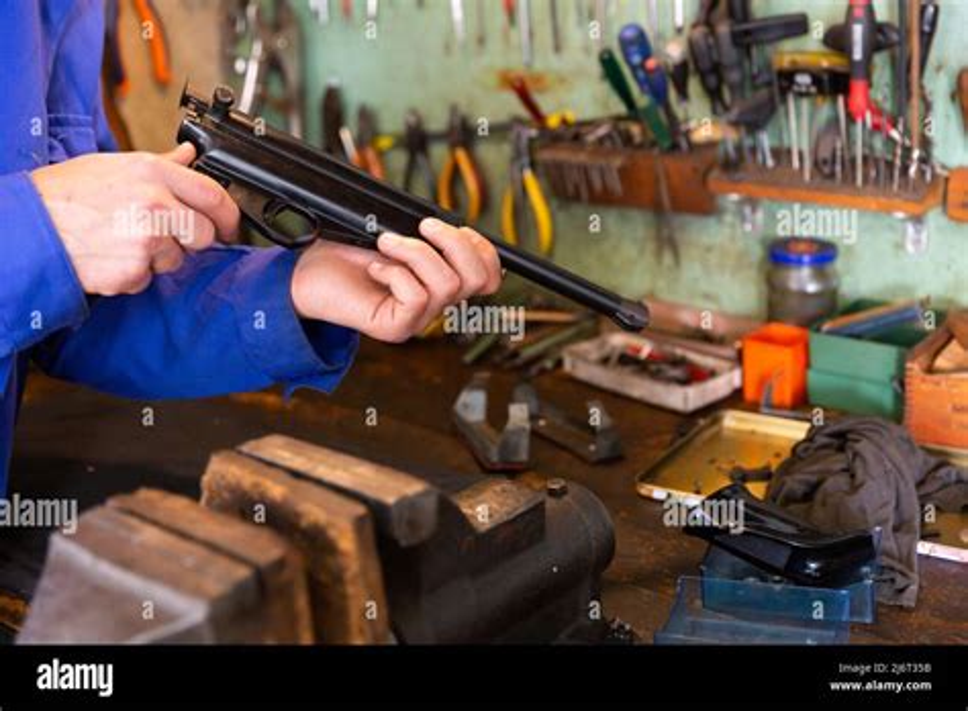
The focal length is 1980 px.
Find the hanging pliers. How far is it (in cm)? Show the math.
Position in the image: (525, 193)
Edge pixels: (517, 123), (542, 254)
Span in the image = sqrt((542 - 517)**2 + (254 - 123)**2) = 133 px
Actual span ~ 17.6 cm
Depth = focal length * actual span / span in the image = 1980 * 17.6 / 133 = 262.0 cm
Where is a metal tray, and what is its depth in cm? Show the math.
Position in the image: (719, 454)
Edge pixels: (638, 489), (807, 423)
Span in the image = sqrt((807 - 638)**2 + (489 - 423)**2) = 181 px
Actual span ~ 20.8 cm
Depth = focal length * actual span / span in the image = 1980 * 20.8 / 181 = 227.5 cm
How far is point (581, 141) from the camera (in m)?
2.520
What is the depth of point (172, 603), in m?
1.410
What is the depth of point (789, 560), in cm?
185.2
